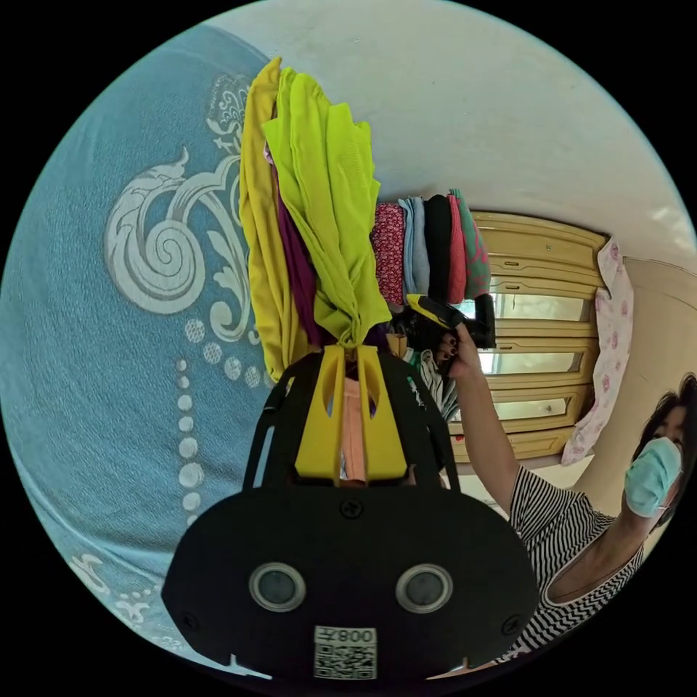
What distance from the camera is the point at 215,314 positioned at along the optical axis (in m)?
0.20

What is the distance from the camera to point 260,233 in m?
0.23

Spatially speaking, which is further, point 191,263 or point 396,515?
point 191,263

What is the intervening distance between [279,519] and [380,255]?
3.154 ft

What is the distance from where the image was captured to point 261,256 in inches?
9.61

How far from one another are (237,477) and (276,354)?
0.18 metres

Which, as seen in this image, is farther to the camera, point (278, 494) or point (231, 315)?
point (231, 315)

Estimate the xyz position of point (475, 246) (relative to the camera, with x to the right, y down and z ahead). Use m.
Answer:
(0.616, -0.517, 0.799)

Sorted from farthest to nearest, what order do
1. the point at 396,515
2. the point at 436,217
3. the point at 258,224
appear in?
1. the point at 436,217
2. the point at 258,224
3. the point at 396,515

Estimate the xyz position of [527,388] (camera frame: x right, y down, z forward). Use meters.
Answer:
(2.031, 0.412, 1.766)

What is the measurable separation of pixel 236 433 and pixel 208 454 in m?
0.05

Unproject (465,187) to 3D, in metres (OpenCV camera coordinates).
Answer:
(0.673, -0.954, 0.826)

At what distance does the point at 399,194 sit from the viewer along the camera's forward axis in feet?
2.97

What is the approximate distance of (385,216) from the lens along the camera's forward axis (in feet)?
2.69

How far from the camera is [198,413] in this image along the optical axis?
0.18 m

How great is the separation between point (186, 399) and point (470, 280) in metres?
1.16

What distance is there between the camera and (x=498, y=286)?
154.8 centimetres

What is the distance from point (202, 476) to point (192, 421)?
7.0cm

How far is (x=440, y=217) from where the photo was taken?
786mm

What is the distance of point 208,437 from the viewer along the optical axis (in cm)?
19.3

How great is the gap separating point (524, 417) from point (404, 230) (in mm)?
2553

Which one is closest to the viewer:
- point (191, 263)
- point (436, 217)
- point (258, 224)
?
point (191, 263)
